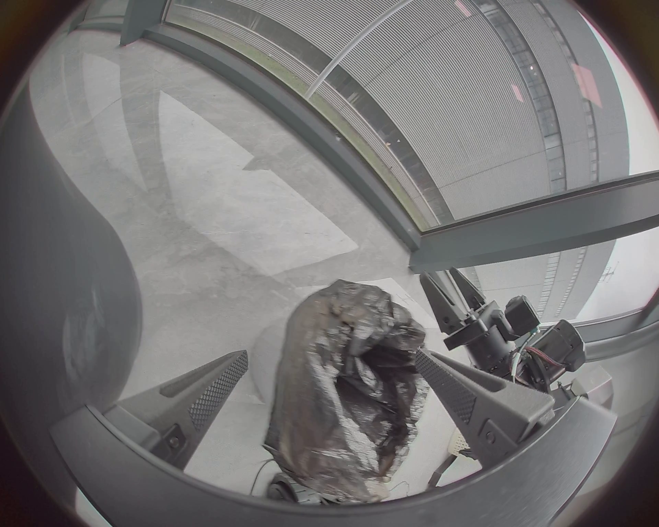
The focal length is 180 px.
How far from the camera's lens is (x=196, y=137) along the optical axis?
24.1cm

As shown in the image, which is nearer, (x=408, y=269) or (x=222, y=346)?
(x=222, y=346)

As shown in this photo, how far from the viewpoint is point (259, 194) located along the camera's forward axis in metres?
0.32

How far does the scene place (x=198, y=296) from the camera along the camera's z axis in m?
0.25

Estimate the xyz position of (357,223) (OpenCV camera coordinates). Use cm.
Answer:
(7.5, -11.2, 47.7)

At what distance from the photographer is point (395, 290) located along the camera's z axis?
565 millimetres

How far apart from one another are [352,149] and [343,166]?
0.08m

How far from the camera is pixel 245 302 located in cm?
30.4

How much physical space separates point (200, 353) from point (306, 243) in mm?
291

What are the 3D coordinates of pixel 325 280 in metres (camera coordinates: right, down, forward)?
(-0.009, 0.035, 0.401)

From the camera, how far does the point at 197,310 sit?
9.80 inches

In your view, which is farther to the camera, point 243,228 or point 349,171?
point 349,171

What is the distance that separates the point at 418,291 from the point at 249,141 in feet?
2.40

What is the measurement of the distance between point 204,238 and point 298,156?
28.1cm

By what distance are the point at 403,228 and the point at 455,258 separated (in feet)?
0.65

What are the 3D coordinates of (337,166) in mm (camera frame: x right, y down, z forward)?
(21, -269, 450)

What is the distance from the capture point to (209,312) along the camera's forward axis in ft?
0.86

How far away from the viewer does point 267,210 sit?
12.85 inches

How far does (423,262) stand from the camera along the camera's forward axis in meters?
0.59

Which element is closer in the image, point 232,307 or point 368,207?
point 232,307

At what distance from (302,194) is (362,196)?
213 millimetres

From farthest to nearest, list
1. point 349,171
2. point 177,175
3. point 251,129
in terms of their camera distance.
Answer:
point 349,171, point 251,129, point 177,175

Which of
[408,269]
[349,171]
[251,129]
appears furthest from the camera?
[408,269]
